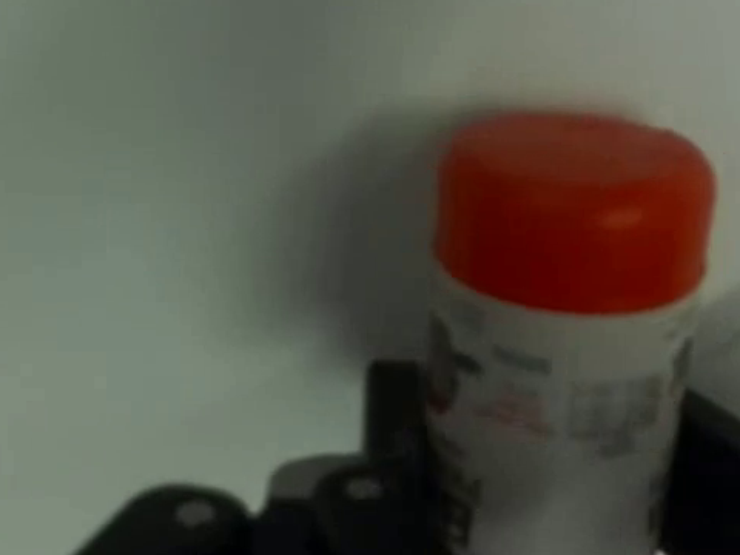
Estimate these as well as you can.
Weighing the orange bottle located at (565, 413) against point (22, 159) for camera distance, the nearer is the orange bottle located at (565, 413).
The distance between the lens and point (252, 298) is 16.9 cm.
The distance from point (22, 159) to the orange bottle located at (565, 413) is 8.5 cm.
Point (515, 512) appears at a camera distance of 14.3 cm.
The real-world distance between point (639, 77) and point (515, 512) is approximately 5.9 cm.
